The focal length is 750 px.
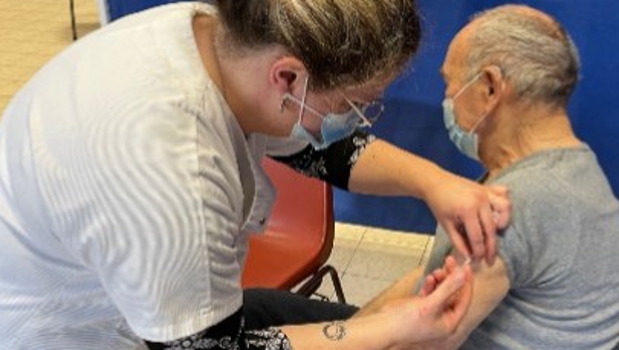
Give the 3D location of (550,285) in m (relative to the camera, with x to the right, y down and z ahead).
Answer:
(0.36, 0.16, 1.10)

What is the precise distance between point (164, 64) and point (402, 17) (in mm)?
283

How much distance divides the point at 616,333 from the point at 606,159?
136cm

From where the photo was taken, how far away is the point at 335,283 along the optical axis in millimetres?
2099

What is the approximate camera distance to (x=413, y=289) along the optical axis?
4.55ft

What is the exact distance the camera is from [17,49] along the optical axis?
16.8 feet

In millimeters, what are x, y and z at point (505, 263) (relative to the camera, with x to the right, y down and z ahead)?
(281, 127, 1069)

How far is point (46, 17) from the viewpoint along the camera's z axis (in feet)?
19.0

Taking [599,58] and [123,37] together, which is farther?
[599,58]

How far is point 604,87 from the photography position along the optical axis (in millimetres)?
2239

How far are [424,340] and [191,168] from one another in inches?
15.0

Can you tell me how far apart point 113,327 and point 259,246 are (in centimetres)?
102

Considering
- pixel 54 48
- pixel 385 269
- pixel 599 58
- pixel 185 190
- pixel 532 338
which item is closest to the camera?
pixel 185 190

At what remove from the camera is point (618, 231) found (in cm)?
112

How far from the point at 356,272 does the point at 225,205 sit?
185 centimetres

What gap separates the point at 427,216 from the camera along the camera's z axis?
2.74 meters

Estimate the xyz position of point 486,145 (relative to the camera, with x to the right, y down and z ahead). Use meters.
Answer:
(0.30, -0.05, 1.26)

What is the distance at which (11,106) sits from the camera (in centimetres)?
96

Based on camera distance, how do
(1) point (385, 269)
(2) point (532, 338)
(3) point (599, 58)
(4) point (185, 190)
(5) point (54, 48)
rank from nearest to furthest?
(4) point (185, 190), (2) point (532, 338), (3) point (599, 58), (1) point (385, 269), (5) point (54, 48)

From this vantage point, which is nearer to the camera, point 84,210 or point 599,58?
point 84,210

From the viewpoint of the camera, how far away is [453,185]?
3.84 feet

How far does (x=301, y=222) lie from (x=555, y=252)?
1.01 meters

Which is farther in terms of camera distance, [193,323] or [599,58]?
[599,58]
